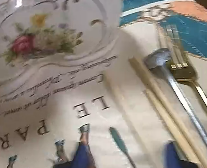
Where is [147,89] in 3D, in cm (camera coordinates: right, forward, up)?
(3.5, 15.4, -0.5)

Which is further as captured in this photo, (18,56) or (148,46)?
(148,46)

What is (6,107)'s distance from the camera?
0.157 meters

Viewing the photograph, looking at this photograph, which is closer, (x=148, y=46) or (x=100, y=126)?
(x=100, y=126)

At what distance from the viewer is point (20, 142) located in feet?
0.442

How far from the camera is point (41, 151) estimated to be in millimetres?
129

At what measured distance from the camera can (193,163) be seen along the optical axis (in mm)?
86

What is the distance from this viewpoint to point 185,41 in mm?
189

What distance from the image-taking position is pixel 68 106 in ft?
0.497

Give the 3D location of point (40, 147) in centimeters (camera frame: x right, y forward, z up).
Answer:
(-4.6, 13.1, -4.4)

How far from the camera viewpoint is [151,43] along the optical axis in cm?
19.1

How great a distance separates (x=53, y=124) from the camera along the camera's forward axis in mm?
143

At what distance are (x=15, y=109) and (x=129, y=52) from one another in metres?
0.115

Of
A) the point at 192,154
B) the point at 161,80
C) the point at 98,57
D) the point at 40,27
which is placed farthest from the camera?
the point at 98,57

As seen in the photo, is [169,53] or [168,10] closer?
[169,53]

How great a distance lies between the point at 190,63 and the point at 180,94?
0.038 metres

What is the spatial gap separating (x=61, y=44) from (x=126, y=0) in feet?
0.468

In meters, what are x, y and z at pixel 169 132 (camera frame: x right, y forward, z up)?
(0.045, 0.127, -0.033)

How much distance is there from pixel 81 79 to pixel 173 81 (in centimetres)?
7.7

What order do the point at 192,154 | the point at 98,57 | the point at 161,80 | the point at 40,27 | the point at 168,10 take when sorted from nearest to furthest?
the point at 192,154
the point at 40,27
the point at 161,80
the point at 98,57
the point at 168,10

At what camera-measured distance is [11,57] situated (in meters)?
0.143

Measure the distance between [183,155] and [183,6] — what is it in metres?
0.196

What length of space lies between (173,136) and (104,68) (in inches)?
3.31
